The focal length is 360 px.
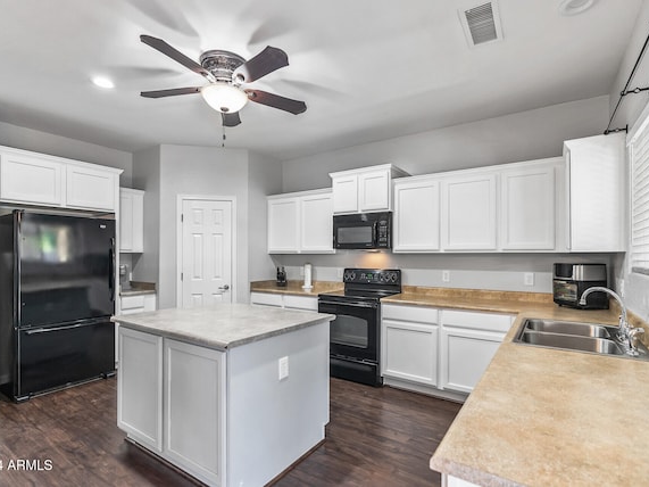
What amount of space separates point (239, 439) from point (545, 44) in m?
3.01

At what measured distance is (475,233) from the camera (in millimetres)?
3368

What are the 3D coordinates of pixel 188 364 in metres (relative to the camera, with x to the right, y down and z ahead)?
(-0.77, 0.69, 2.07)

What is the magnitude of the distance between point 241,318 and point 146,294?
2.56m

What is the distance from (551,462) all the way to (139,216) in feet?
16.1

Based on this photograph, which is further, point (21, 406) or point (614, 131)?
point (21, 406)

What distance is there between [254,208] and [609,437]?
443 cm

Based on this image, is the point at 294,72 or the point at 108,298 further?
the point at 108,298

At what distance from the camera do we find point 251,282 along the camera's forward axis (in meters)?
4.83

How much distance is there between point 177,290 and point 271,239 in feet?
4.44

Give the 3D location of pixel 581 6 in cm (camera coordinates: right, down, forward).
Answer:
(140, -129, 191)

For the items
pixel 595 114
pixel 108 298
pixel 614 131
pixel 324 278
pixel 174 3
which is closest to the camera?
pixel 174 3

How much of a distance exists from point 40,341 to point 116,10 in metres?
2.98

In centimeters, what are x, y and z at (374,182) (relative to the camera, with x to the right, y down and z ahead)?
(55, -66, 389)

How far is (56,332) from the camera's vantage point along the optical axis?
11.5 feet

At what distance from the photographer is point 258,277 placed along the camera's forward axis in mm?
4944

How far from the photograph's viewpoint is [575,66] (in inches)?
100

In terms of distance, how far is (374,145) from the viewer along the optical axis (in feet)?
14.5

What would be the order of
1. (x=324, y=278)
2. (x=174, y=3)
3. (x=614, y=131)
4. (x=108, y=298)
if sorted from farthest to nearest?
(x=324, y=278) > (x=108, y=298) > (x=614, y=131) > (x=174, y=3)

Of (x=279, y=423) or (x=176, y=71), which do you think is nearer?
(x=279, y=423)

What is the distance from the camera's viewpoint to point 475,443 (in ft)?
2.81

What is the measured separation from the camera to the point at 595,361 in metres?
1.53

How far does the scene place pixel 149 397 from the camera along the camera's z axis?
2.31m
